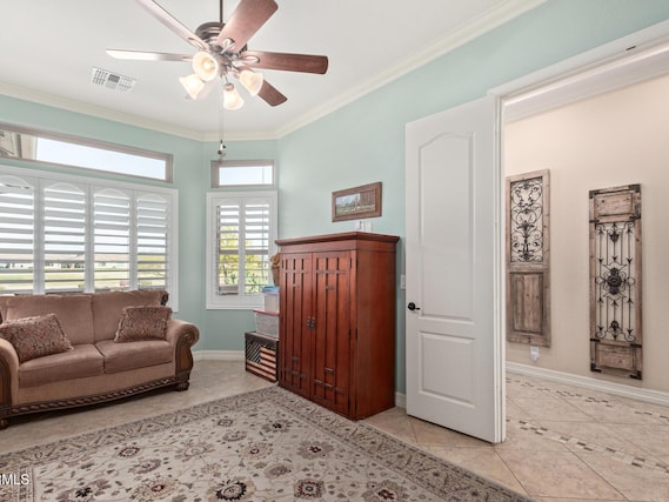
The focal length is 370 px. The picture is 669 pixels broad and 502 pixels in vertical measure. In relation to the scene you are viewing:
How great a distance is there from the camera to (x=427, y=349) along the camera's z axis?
3.14 meters

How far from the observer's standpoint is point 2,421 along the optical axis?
114 inches

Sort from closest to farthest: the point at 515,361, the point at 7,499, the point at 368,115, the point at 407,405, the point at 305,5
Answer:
the point at 7,499 → the point at 305,5 → the point at 407,405 → the point at 368,115 → the point at 515,361

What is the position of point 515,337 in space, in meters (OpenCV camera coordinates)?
(2.22, 1.07, 4.64)

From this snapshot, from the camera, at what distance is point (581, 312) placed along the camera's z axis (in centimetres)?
417

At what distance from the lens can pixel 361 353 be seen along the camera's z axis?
3182 mm

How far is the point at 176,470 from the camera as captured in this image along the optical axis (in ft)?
7.65

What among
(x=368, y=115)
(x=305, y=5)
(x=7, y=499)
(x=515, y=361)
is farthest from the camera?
(x=515, y=361)

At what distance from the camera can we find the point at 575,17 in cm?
245

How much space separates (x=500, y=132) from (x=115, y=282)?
14.8 feet

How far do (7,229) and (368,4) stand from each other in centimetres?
417

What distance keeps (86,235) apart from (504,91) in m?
4.60

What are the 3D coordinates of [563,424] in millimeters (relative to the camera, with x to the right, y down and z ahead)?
(1896, 1443, 3136)

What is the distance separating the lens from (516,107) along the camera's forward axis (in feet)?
14.8

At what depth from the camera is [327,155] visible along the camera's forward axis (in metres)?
4.43

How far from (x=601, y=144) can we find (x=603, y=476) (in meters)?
3.28

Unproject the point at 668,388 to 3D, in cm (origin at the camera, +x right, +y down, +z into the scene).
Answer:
(314, 130, 359)

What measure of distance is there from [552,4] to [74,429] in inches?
187

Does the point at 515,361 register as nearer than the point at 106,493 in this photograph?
No

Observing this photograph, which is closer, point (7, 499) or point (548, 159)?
point (7, 499)

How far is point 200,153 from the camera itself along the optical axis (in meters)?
5.32

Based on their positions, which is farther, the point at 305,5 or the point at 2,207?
the point at 2,207

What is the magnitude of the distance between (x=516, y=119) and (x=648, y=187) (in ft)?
5.26
